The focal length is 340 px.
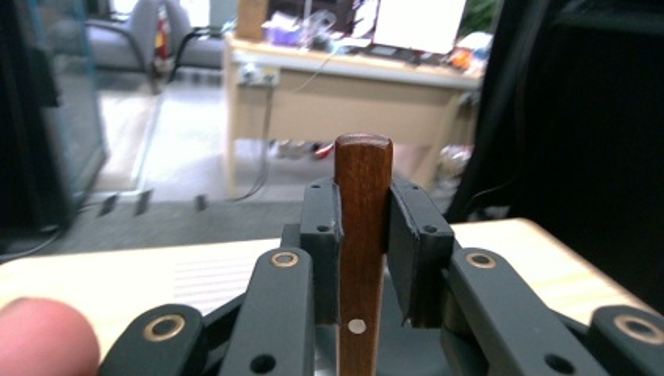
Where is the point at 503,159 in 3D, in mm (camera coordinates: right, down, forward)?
(775, -133, 1534)

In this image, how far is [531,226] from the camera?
0.634m

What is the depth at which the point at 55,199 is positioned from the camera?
1248 mm

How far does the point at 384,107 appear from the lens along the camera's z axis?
179.6cm

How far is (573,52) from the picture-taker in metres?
1.269

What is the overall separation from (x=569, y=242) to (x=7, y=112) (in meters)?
1.984

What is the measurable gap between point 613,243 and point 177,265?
1.365 metres

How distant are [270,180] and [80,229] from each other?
93.0 cm

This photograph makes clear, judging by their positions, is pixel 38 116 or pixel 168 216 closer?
pixel 38 116

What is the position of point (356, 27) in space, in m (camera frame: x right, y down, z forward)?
(0.139, -0.936, 1.971)

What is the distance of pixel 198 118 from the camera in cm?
265.3

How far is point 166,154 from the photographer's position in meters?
2.065

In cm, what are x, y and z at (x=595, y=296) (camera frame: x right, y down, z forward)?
(38.1, 15.7, 48.7)

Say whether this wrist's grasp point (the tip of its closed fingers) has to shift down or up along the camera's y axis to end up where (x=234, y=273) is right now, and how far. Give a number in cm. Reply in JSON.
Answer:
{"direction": "down", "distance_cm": 9.7}

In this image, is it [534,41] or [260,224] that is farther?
[260,224]

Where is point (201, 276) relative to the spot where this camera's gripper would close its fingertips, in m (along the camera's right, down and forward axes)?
(-0.166, 0.098, 0.291)

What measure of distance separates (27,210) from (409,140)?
1.734m

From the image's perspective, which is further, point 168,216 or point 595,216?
point 168,216

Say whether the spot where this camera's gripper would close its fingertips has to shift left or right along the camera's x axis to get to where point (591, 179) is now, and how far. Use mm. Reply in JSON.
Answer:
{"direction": "right", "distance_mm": 921}

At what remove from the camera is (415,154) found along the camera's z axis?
218.8 cm

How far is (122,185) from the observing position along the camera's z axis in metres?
1.701

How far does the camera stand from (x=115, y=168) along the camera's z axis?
1.824 meters

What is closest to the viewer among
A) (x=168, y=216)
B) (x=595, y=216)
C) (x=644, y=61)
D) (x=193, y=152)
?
(x=644, y=61)

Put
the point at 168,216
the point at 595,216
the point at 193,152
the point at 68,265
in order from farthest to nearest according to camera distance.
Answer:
the point at 193,152 > the point at 168,216 > the point at 595,216 > the point at 68,265

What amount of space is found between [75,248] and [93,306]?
3.885ft

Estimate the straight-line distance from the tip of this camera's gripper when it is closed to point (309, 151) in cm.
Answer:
236.5

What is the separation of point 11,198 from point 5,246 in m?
0.184
